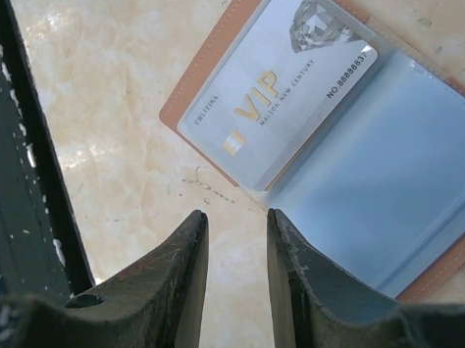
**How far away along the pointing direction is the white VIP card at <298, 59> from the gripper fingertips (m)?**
0.079

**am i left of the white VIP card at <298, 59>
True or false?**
True

